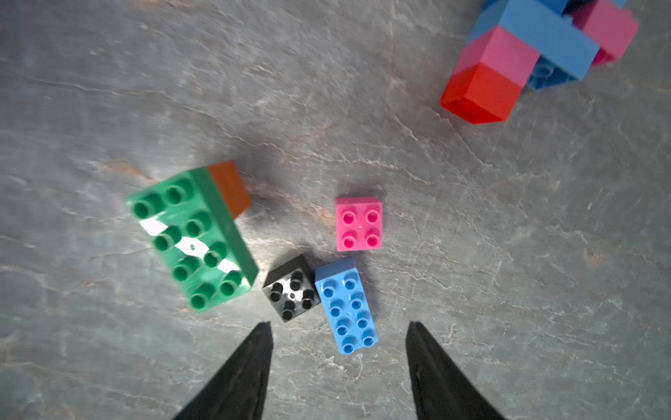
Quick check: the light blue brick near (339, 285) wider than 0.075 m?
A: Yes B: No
B
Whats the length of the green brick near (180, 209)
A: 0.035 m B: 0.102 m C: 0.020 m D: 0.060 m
D
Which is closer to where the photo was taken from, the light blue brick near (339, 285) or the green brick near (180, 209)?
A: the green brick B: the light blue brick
A
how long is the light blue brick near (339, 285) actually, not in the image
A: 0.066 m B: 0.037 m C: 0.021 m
A
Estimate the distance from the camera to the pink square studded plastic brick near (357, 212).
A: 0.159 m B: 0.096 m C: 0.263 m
A
